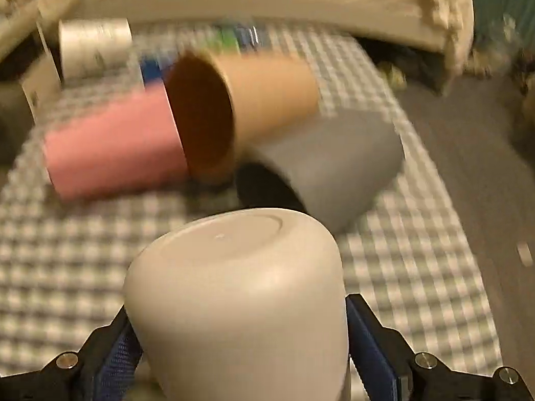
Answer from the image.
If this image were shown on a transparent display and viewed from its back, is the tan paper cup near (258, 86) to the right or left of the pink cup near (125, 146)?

left

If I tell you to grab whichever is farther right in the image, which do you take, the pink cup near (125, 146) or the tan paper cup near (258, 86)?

the tan paper cup

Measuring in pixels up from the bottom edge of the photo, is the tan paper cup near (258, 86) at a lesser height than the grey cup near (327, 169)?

no

